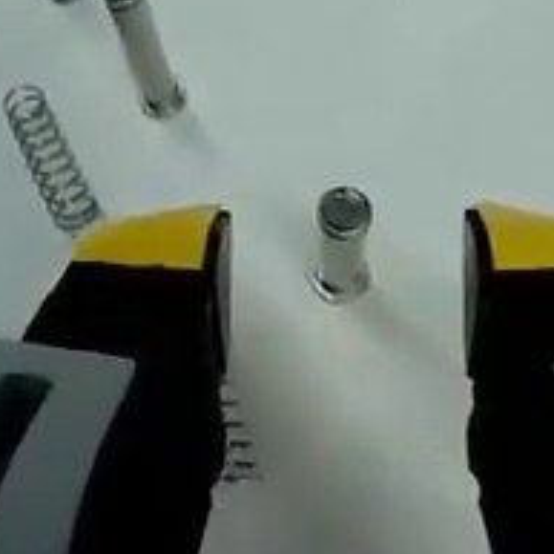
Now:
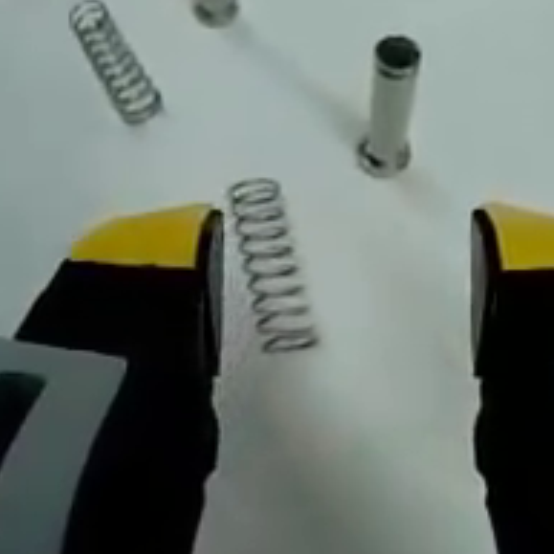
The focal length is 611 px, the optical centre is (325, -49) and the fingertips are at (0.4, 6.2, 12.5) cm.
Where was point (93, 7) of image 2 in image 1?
[29, 94]
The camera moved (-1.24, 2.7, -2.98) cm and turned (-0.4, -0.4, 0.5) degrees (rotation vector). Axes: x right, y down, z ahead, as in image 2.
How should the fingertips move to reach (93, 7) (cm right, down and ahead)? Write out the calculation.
Match in image 1: (29, 94)
Lens distortion: too large to triangulate
Estimated depth ≈ 22.5 cm
Right of the camera ≈ -9.0 cm
Down from the camera ≈ 2.2 cm
Offset = (right, down, depth) - fingertips = (-9.0, 2.2, 22.5) - (0.4, 6.2, 12.5) = (-9.4, -4.0, 10.0) cm
Between the fingers? no
